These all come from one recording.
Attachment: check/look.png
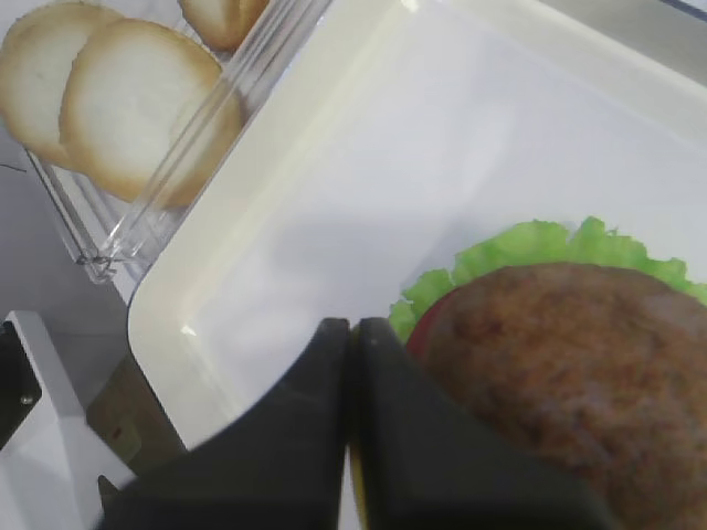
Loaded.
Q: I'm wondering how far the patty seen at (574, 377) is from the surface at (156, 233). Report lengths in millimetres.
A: Approx. 220 mm
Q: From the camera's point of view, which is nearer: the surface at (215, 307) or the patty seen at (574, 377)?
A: The patty seen at (574, 377)
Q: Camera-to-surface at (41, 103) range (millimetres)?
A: Approx. 288 mm
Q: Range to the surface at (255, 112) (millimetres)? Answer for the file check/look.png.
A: Approx. 256 mm
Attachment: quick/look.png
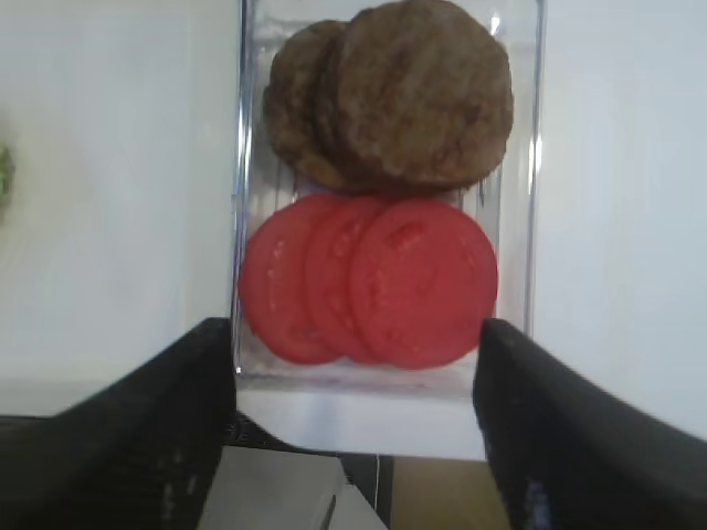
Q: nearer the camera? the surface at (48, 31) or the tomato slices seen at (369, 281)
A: The tomato slices seen at (369, 281)
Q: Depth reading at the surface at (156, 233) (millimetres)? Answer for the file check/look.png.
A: Approx. 287 mm
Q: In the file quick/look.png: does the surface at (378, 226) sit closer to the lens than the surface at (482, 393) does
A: No
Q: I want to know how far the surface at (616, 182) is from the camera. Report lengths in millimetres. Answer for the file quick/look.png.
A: Approx. 284 mm
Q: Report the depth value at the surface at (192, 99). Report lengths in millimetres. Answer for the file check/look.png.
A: Approx. 265 mm
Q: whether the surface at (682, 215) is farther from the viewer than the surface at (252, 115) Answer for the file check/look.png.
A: No
